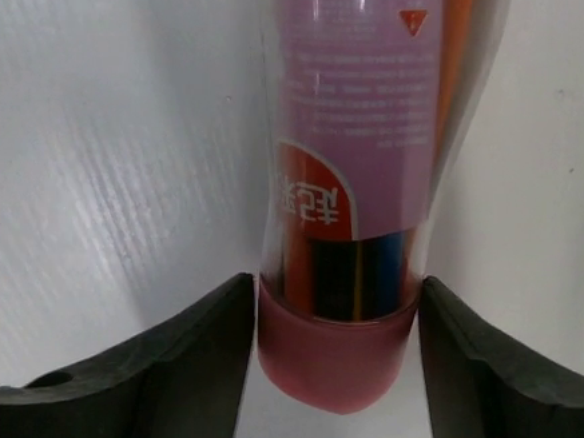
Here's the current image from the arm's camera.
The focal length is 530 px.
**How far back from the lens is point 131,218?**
around 15.3 centimeters

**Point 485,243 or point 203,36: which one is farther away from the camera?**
point 485,243

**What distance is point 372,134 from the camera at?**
around 10.2 centimeters

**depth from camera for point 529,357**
around 8.4 centimeters

